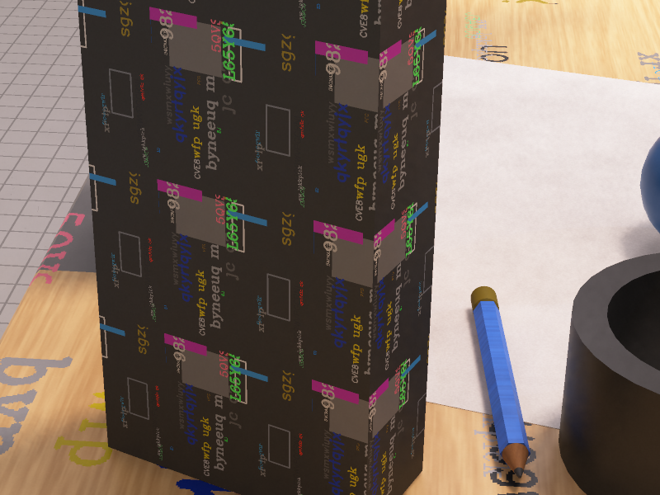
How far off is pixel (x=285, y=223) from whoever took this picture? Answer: ~40.2 cm
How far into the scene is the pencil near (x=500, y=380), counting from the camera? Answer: ~49.7 cm
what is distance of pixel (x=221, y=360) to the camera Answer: ~43.5 cm
